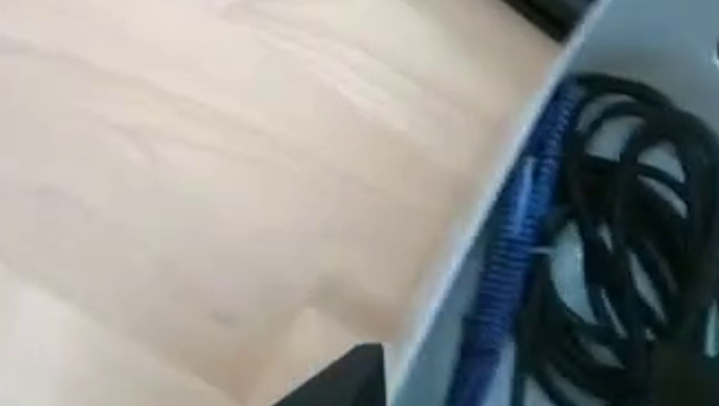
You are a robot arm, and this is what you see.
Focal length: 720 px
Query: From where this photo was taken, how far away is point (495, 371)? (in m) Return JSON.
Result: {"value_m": 0.203}
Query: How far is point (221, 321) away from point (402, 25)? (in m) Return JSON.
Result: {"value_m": 0.109}
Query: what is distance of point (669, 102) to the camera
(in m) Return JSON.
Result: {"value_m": 0.207}
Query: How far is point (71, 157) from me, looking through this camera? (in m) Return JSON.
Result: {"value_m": 0.209}
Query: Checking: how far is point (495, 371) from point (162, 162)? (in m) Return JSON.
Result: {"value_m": 0.113}
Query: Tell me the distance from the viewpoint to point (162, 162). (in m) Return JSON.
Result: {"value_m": 0.213}
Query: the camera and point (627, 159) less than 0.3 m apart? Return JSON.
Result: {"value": true}
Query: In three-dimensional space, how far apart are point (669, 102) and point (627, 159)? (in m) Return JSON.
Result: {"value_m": 0.025}
